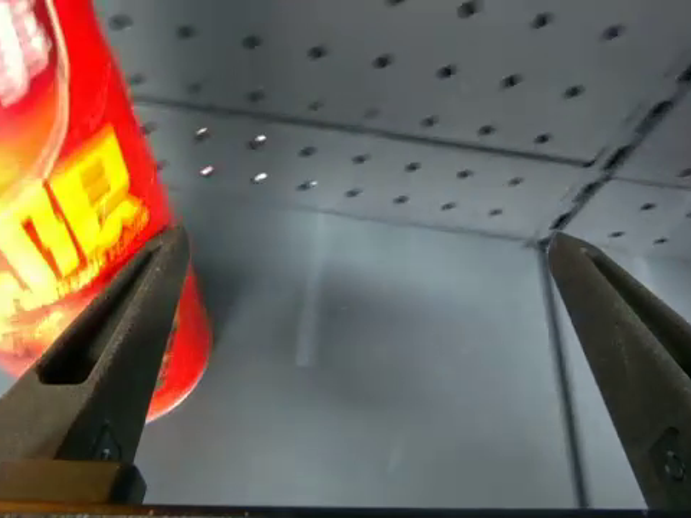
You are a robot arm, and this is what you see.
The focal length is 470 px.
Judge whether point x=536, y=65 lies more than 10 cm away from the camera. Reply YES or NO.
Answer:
YES
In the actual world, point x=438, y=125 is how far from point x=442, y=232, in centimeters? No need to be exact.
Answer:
Straight line: 8 cm.
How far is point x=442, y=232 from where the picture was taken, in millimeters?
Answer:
Point x=442, y=232 sits about 303 mm away.
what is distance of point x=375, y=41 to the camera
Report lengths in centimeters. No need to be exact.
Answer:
Somewhere near 20 cm.
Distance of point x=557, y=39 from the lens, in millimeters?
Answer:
Depth: 195 mm.
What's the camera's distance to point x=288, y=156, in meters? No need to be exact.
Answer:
It's about 0.25 m away.
